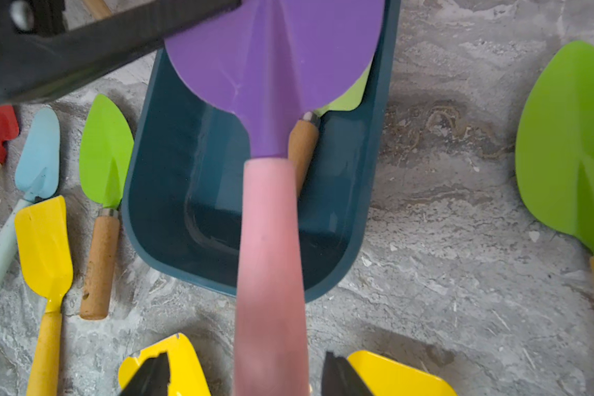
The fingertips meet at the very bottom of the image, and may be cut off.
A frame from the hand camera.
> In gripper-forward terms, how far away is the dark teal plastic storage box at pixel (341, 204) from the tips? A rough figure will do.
15 centimeters
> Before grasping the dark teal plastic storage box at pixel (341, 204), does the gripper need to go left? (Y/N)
N
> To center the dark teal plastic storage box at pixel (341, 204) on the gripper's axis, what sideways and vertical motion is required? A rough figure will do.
7 centimeters right and 4 centimeters down
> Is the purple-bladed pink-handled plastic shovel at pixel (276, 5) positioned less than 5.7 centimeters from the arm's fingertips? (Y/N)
N
